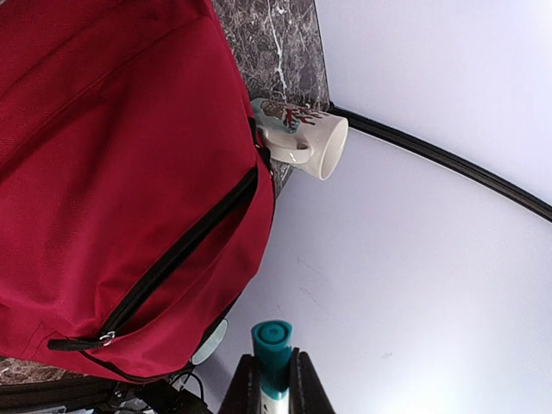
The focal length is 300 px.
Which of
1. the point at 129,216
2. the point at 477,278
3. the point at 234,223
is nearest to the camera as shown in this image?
the point at 129,216

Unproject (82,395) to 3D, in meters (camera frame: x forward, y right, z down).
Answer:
(0.322, -0.281, 0.283)

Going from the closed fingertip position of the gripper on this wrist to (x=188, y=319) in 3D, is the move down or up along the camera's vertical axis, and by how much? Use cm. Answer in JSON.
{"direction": "down", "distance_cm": 7.2}

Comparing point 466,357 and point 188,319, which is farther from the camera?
point 466,357

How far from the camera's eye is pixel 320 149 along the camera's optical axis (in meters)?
0.358

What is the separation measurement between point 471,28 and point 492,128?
25.1cm

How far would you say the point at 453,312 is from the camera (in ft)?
1.856

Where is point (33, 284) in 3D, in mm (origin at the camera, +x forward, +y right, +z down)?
(133, -140, 45)

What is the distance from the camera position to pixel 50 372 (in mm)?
258

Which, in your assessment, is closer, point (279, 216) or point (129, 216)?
point (129, 216)

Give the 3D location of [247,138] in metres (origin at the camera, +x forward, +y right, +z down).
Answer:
(0.251, -0.018, -0.060)

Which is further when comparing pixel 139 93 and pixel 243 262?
pixel 243 262

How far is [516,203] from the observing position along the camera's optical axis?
1.965 ft

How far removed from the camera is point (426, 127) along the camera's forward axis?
0.639 m

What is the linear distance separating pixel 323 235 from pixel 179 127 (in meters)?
0.567

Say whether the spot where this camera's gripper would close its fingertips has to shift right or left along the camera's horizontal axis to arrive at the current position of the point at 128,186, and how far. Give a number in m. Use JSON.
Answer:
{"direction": "left", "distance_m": 0.089}

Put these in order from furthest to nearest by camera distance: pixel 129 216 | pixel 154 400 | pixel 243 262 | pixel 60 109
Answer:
1. pixel 154 400
2. pixel 243 262
3. pixel 129 216
4. pixel 60 109

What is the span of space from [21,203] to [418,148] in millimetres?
793

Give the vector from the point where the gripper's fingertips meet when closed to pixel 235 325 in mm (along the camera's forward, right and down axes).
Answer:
(589, -84, 233)

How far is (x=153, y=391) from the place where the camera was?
442 millimetres

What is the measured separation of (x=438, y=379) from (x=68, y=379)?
0.717 meters

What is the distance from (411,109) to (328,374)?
0.643 metres

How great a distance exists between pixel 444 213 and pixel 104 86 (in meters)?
0.736

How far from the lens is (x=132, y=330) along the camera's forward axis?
8.51 inches

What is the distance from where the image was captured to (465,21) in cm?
33.4

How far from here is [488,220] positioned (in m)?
0.609

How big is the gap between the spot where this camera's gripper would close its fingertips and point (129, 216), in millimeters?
145
